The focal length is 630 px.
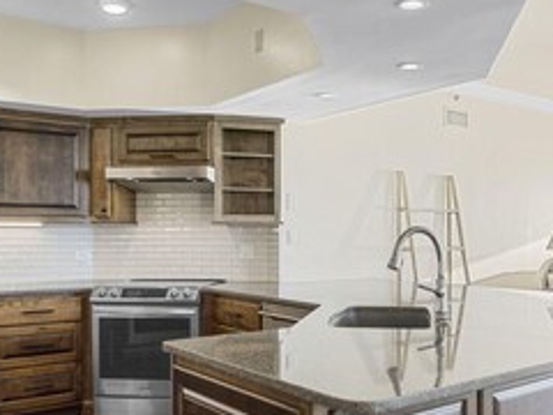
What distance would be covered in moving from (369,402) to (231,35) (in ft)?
10.8

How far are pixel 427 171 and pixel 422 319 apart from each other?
313 centimetres

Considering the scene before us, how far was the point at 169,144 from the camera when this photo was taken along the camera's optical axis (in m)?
4.73

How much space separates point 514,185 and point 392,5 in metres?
4.56

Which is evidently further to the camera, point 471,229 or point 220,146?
point 471,229

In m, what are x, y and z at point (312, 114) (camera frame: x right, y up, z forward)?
(0.29, 0.69, 4.75)

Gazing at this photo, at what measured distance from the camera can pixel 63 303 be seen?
4509 millimetres

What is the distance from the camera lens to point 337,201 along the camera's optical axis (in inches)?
207

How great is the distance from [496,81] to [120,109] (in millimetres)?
3633

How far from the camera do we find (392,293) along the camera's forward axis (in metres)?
3.92

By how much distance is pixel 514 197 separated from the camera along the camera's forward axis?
651cm

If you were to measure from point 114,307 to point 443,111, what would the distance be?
3559 mm

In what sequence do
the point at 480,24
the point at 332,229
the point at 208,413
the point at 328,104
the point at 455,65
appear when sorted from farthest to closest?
the point at 332,229 → the point at 328,104 → the point at 455,65 → the point at 480,24 → the point at 208,413

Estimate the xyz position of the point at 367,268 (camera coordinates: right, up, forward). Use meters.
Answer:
(0.83, -0.55, 5.49)

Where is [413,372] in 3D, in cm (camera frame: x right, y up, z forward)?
(38, -45, 165)

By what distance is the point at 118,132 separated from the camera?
480 centimetres

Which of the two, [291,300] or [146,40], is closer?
[291,300]

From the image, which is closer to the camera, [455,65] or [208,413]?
[208,413]

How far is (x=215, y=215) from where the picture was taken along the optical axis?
4.72m

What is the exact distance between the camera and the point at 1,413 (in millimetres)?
4274

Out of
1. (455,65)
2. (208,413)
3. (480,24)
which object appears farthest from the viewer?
(455,65)

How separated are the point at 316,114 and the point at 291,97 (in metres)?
0.66

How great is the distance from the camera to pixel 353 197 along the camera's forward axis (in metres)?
5.37
